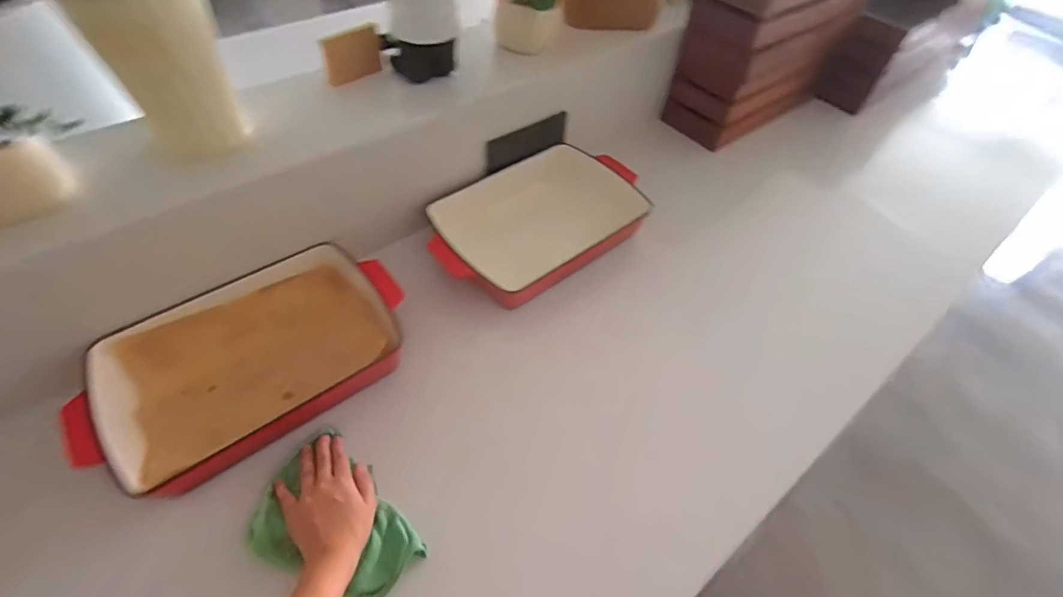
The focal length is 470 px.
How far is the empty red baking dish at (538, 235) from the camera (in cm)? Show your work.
Endpoints: (448, 271), (621, 164)
Actual span ~ 33.6 cm
Span in pixels = sqrt((621 - 448)**2 + (271 - 164)**2) = 203 px
Distance from the camera = focal length * actual span / span in pixels = 470 * 33.6 / 203 = 77.8 cm
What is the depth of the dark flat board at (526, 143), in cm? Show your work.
Endpoints: (485, 159), (566, 124)
Actual span ~ 15.4 cm
Span in pixels = sqrt((566 - 485)**2 + (159 - 124)**2) = 88 px
Distance from the camera = focal length * actual span / span in pixels = 470 * 15.4 / 88 = 82.2 cm
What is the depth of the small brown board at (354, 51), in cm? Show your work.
Endpoints: (323, 62), (380, 43)
Actual span ~ 8.8 cm
Span in pixels = sqrt((380 - 323)**2 + (62 - 43)**2) = 60 px
Distance from the camera = focal length * actual span / span in pixels = 470 * 8.8 / 60 = 68.9 cm
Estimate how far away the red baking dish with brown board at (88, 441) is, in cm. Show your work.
Endpoints: (64, 455), (405, 294)
Actual span ~ 48.7 cm
Span in pixels = sqrt((405 - 64)**2 + (455 - 294)**2) = 377 px
Distance from the camera = focal length * actual span / span in pixels = 470 * 48.7 / 377 = 60.7 cm
